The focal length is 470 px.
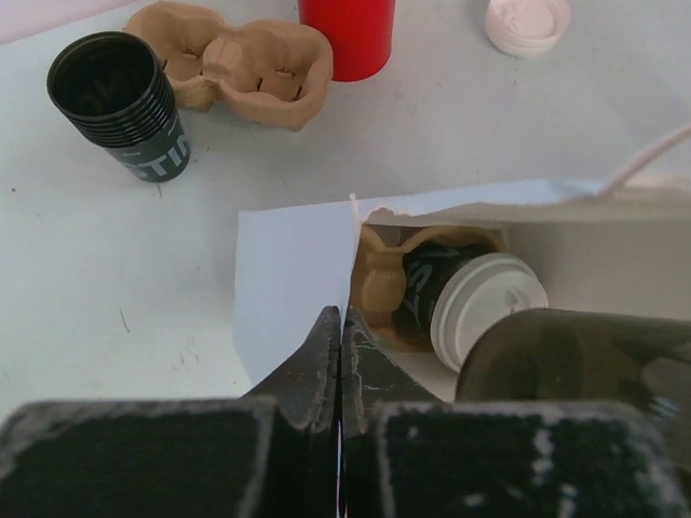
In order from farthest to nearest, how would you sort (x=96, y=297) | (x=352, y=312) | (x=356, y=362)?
(x=96, y=297) → (x=352, y=312) → (x=356, y=362)

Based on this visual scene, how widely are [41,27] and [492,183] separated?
558 millimetres

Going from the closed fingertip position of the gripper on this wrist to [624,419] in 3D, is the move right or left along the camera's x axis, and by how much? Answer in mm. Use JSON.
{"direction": "right", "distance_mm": 21}

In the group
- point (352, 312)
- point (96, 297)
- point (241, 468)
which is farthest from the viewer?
point (96, 297)

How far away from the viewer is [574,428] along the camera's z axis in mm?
32

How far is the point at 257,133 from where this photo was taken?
511 millimetres

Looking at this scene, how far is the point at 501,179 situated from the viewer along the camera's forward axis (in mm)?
494

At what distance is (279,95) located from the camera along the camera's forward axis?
0.494 m

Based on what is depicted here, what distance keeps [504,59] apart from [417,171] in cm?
18.7

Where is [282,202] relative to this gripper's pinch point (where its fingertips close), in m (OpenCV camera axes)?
(-0.065, -0.077, 0.335)

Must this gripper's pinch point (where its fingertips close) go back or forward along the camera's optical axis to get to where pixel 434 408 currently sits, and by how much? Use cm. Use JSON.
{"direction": "back", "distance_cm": 11.6}

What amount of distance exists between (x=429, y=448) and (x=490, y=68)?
1.922 feet

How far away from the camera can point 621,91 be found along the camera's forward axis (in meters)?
0.532

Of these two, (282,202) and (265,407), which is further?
(282,202)

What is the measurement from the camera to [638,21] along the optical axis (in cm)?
56.7

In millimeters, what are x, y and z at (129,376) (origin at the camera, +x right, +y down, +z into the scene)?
(-199, 108, 425)

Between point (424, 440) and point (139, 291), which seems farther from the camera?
point (139, 291)

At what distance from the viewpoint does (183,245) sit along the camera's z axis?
46.7 centimetres

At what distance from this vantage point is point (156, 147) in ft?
1.384

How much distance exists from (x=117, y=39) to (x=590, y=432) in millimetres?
459

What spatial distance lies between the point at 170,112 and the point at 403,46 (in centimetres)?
29.2

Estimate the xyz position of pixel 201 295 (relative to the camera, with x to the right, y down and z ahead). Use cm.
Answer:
(-14.0, 3.5, 45.1)

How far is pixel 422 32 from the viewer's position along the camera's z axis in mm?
559

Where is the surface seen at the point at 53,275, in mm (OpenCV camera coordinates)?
(-289, 17, 456)

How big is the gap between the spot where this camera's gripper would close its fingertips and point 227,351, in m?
0.312

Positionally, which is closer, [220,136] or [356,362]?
[356,362]

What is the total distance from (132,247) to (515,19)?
1.621 feet
